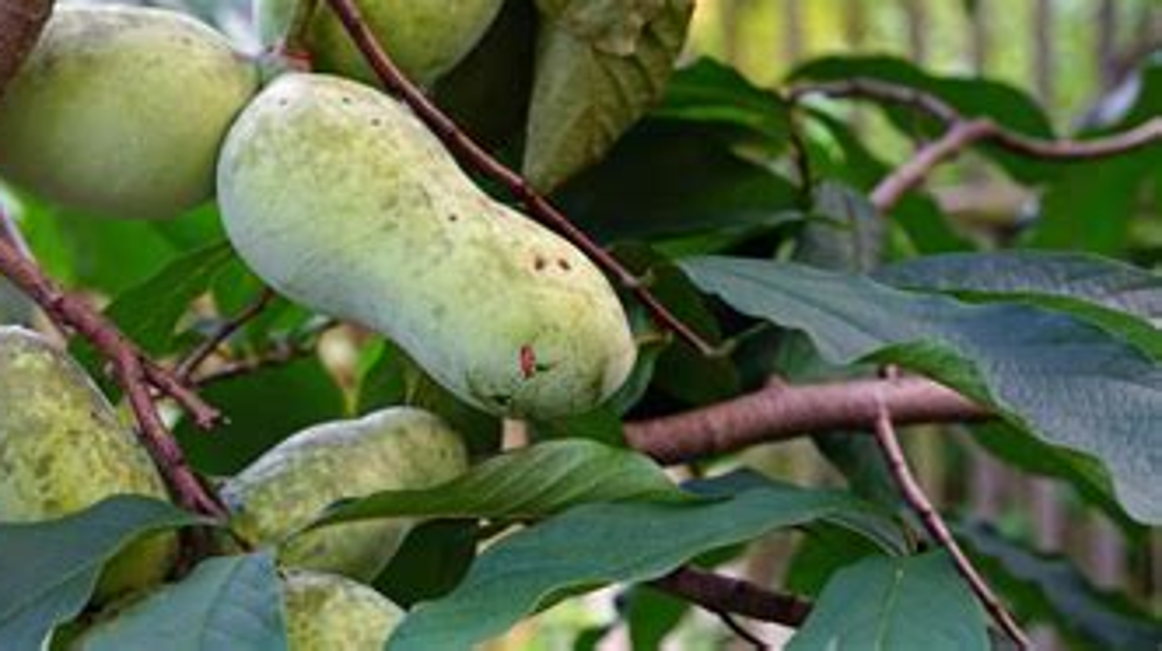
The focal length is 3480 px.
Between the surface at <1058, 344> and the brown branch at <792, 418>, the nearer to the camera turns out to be the surface at <1058, 344>.
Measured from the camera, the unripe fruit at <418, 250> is 859 millimetres away.
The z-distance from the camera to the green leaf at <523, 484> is 892 millimetres.
